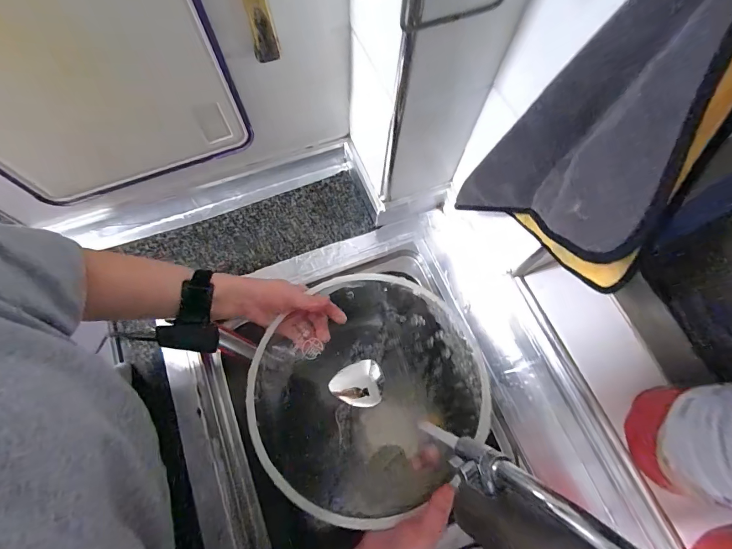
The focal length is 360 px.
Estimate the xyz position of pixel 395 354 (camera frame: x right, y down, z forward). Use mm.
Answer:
(37, 101, 453)

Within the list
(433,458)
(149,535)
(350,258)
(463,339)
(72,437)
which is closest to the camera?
(72,437)

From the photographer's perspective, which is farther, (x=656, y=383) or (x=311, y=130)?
(x=311, y=130)

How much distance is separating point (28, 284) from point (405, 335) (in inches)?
14.97

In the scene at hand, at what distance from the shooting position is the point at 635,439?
1.544 ft

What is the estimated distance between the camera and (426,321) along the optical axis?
0.477 m

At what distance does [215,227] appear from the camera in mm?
628

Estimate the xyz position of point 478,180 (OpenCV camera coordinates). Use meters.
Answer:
(0.140, -0.118, 0.460)

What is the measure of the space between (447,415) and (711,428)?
254 millimetres

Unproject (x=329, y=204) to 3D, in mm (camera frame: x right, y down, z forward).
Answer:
(-66, -123, 648)

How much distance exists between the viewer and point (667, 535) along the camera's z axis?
432 millimetres

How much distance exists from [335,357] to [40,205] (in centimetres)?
46.8

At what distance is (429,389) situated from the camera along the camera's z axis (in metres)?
0.446

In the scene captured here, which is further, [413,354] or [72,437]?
[413,354]

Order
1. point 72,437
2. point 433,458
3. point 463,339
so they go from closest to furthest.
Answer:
point 72,437 → point 433,458 → point 463,339

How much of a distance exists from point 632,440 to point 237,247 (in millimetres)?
638

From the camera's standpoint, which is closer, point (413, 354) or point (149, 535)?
point (149, 535)

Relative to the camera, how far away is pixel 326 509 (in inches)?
16.07

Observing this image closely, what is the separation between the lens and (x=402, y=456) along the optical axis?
0.425m

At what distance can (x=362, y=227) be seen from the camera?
635 millimetres

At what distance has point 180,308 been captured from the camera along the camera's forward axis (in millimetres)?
445

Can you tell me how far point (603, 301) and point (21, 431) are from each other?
0.625 metres

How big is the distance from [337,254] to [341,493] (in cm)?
34.9
